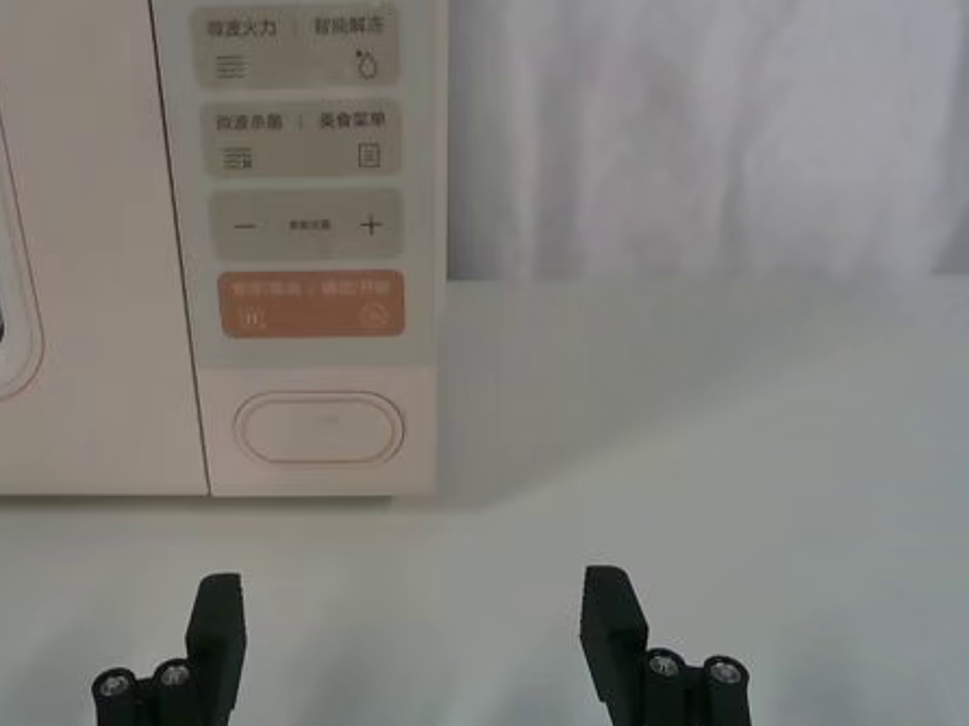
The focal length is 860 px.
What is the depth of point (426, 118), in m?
0.250
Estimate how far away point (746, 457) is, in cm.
34.8
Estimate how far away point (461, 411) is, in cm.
38.4
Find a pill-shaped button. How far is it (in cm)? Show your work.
Position in the image: (320, 431)
Edge pixels: (235, 429), (403, 429)
Size in pixels = 403 - 235 = 168 px
Physical size ≈ 5.8 cm
Distance = focal length * physical size / size in pixels = 860 * 5.8 / 168 = 29.7 cm
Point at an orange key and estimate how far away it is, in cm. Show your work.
Position in the image: (311, 307)
Edge pixels: (220, 304), (405, 304)
Size in pixels = 405 - 220 = 185 px
Physical size ≈ 5.9 cm
Distance = focal length * physical size / size in pixels = 860 * 5.9 / 185 = 27.4 cm
